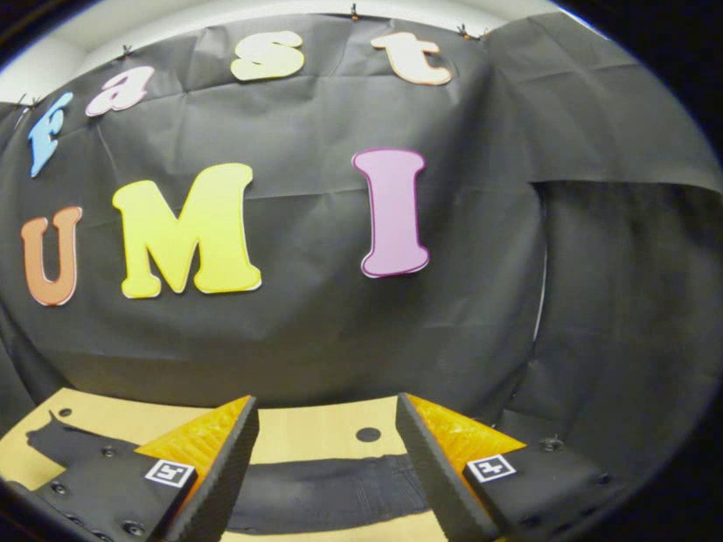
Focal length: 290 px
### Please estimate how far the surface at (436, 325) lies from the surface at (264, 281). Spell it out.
Forty-five centimetres

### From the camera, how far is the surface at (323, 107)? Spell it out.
Fifty-eight centimetres

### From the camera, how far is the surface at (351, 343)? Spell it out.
Sixty-five centimetres

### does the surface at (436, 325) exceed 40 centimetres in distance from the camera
Yes

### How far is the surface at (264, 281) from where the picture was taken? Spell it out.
Fifty-seven centimetres

